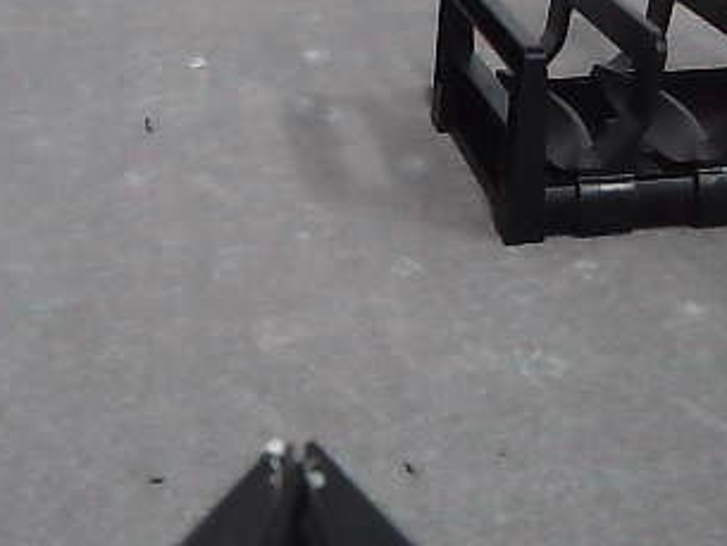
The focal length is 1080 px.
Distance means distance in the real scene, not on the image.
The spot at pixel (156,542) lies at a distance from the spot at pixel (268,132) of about 10.2 inches.
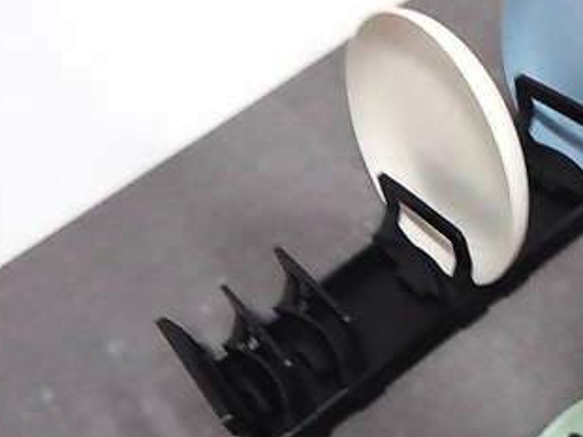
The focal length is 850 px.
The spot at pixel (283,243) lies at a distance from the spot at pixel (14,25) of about 11.6 inches.
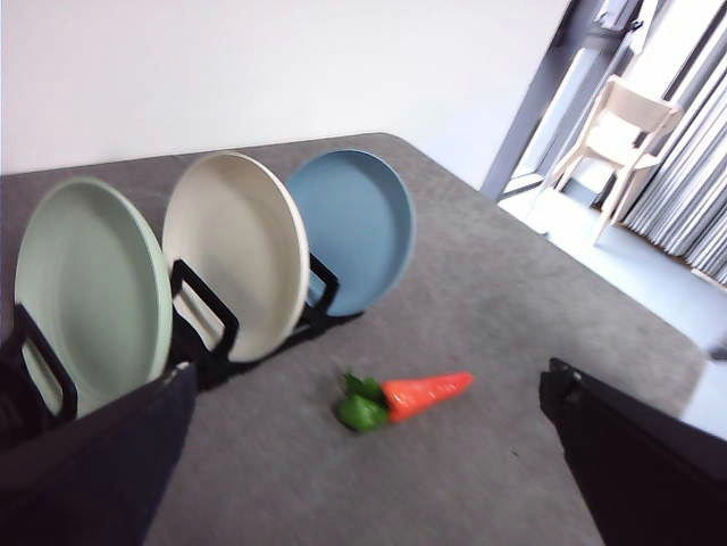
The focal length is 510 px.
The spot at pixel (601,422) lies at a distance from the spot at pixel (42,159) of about 31.0 inches.
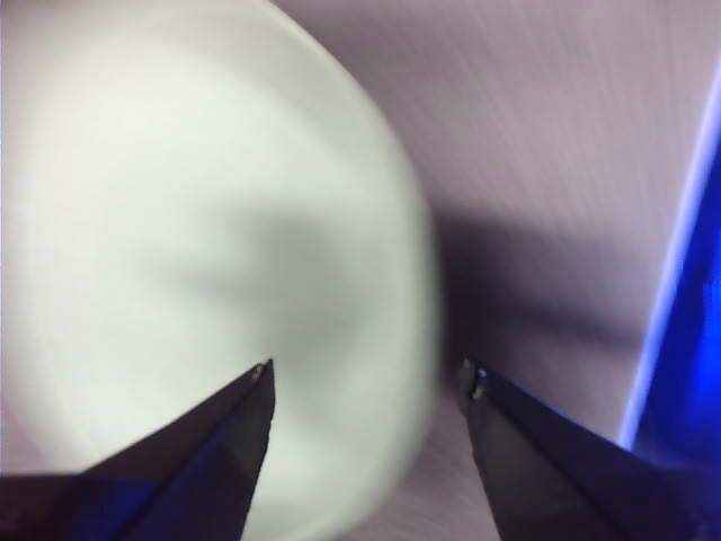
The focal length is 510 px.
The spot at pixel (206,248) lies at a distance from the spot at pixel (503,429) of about 5.8 inches.
